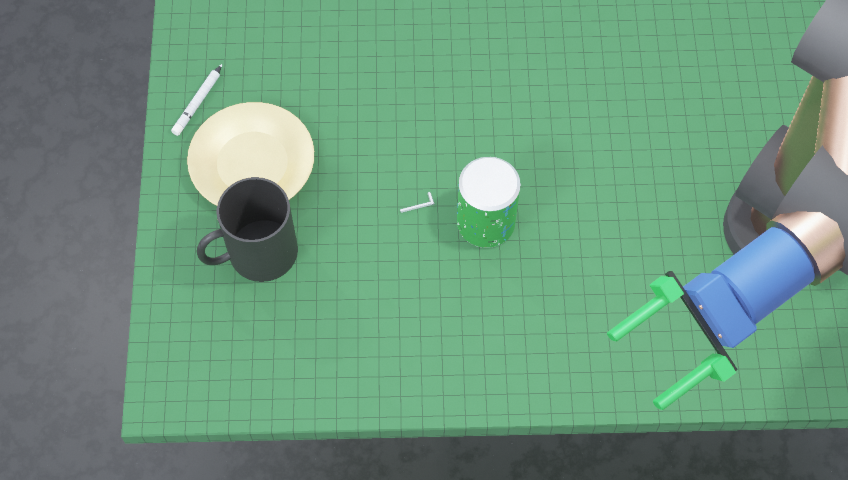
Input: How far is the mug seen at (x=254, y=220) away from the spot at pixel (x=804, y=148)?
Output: 0.68 metres
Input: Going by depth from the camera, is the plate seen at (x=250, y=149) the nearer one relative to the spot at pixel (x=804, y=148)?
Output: Nope
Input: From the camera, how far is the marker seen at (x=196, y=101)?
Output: 1.79 metres
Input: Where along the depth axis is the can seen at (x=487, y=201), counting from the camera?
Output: 1.61 metres
